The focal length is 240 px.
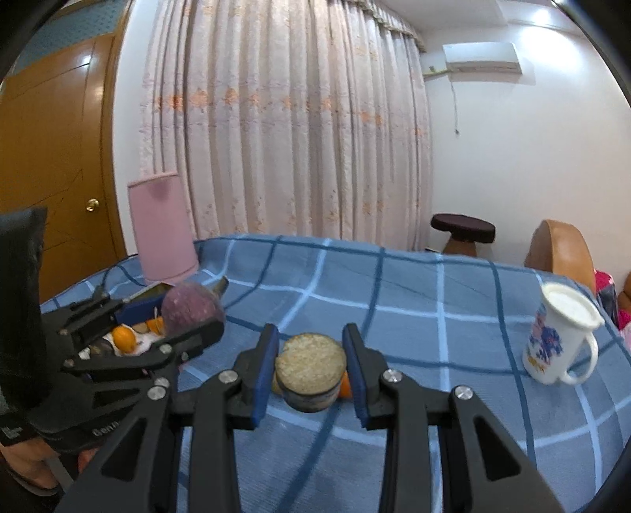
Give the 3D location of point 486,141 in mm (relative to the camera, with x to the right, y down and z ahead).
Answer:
(1705, -1231, 1594)

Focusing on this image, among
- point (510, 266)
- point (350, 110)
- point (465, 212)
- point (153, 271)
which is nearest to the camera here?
point (510, 266)

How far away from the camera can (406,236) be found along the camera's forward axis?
7.163 ft

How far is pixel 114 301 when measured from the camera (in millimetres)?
140

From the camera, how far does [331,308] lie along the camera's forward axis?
0.35 meters

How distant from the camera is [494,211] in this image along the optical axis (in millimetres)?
1779

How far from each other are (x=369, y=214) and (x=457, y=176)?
1.18 metres

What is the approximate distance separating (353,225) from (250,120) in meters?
0.98

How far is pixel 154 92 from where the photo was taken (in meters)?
0.68

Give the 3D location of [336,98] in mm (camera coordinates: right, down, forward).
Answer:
(181, -1106, 1258)

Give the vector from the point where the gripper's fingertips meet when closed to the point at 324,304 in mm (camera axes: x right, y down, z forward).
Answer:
(23, 14, 229)

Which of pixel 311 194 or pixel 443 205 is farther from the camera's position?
pixel 443 205

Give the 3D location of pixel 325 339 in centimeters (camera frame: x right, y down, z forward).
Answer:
(0.8, 3.2, 11.0)

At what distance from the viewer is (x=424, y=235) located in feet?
7.80

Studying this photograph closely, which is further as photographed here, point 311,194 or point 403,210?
point 403,210

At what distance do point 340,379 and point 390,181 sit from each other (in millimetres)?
2054

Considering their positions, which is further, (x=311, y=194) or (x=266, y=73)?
(x=311, y=194)

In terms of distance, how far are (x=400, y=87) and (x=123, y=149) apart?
2150 millimetres

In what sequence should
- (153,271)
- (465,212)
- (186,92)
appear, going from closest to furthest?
(153,271) → (186,92) → (465,212)

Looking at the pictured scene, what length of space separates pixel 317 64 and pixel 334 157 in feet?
2.13

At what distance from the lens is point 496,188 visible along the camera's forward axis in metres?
1.69

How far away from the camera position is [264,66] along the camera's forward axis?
0.97 meters

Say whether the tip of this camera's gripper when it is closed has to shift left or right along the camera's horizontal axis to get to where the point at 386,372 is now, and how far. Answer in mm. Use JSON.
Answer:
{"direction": "right", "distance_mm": 26}

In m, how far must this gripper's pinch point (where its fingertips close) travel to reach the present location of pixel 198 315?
0.07

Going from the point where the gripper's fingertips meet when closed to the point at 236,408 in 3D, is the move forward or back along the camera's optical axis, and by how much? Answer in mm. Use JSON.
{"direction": "back", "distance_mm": 64}

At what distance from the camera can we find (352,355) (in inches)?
3.69

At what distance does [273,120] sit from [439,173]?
1831 millimetres
